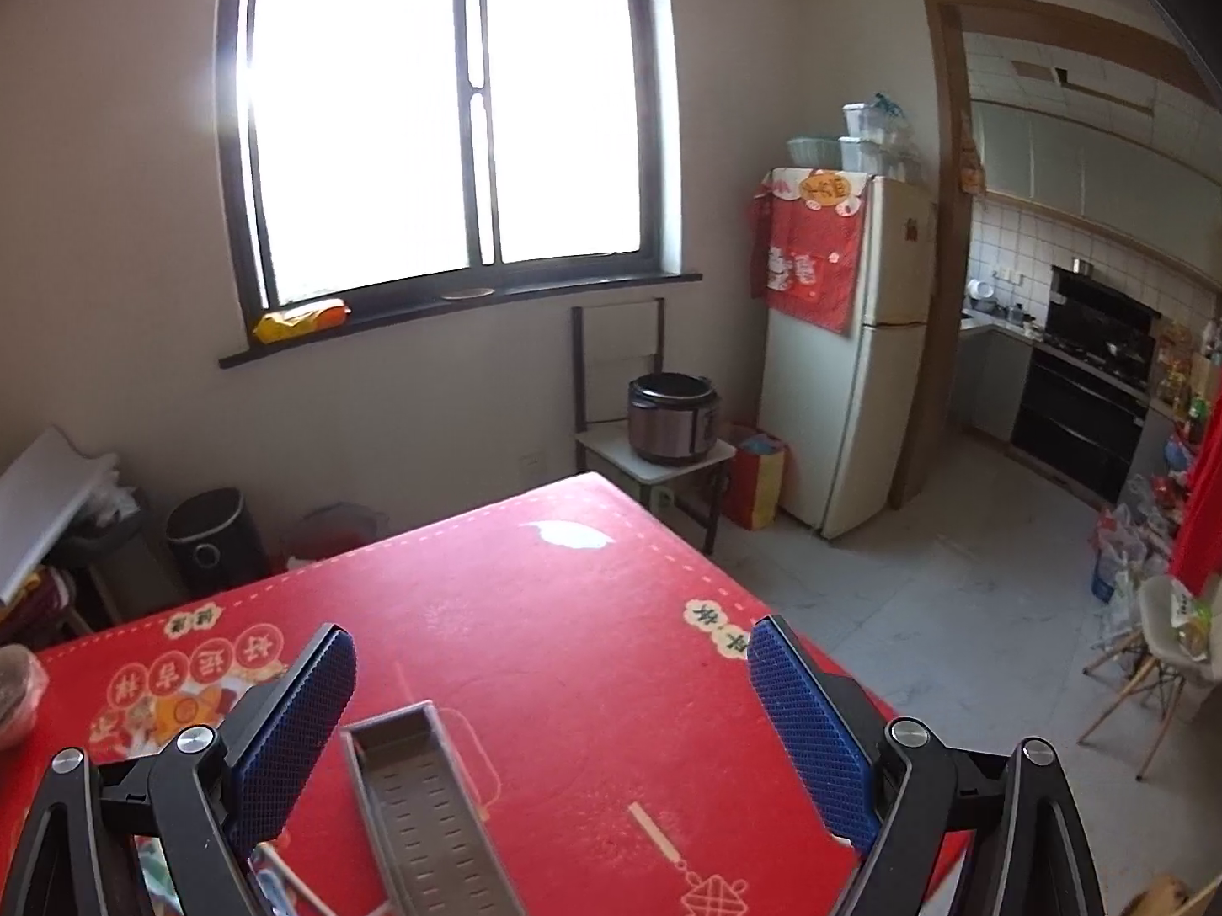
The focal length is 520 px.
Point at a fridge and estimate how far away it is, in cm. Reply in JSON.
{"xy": [834, 393], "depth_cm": 158.9}
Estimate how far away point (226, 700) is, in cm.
49.9
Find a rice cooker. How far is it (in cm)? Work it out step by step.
Pixel: (675, 408)
Opposite edges: (628, 418), (717, 418)
Apparent size = 717 - 628 = 89 px
Real size ≈ 26.0 cm
Distance = focal length · real size / apparent size = 520 · 26.0 / 89 = 151.9 cm
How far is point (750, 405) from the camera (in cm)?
211.9
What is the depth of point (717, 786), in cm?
40.7
